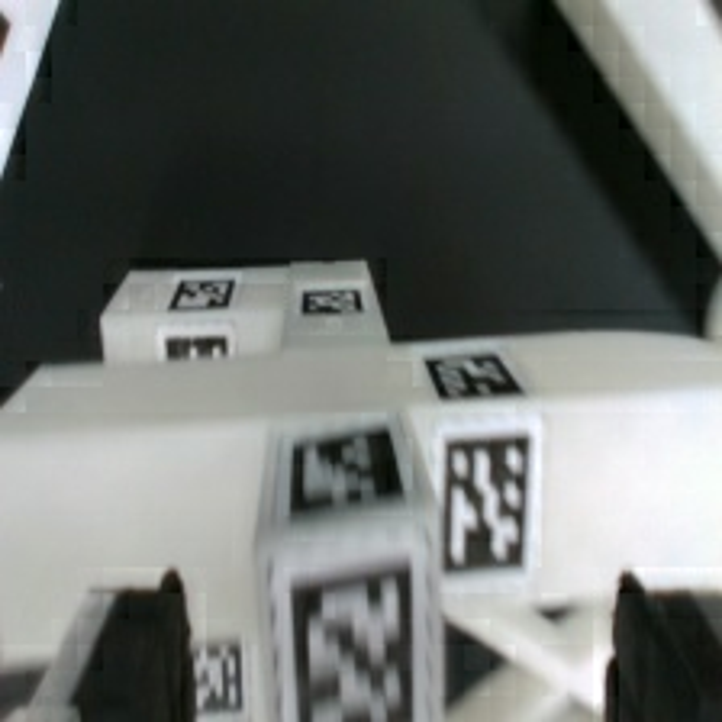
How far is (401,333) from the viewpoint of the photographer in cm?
21.1

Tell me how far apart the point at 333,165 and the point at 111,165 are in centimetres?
8.2

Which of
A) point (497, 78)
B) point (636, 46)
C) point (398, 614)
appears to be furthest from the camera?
point (497, 78)

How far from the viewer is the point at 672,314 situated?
0.223m

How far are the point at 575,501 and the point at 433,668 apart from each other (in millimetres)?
54

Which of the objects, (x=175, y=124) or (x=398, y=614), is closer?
(x=398, y=614)

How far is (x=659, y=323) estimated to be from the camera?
0.224m

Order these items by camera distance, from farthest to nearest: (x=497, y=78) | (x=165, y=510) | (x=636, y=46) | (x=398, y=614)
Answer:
(x=497, y=78) > (x=636, y=46) > (x=165, y=510) > (x=398, y=614)

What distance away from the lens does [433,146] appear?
200 mm

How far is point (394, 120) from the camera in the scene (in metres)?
0.196

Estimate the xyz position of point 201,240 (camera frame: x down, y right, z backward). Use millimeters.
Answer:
(-25, -63, -195)

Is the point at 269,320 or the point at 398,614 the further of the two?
the point at 269,320

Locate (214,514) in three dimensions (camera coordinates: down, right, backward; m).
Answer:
(0.021, -0.035, -0.119)

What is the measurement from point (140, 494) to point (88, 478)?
0.011 metres

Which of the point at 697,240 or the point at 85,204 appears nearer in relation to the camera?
the point at 85,204

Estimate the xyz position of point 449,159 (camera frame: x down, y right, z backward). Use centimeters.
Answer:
(-4.4, 3.3, -20.1)

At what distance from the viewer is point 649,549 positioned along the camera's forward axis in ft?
0.438

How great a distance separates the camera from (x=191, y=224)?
0.194m

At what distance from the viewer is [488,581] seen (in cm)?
13.0

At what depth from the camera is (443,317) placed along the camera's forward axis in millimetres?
212

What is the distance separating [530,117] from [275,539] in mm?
157

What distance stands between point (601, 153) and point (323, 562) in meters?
0.171

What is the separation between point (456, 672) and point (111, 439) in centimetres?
17.7
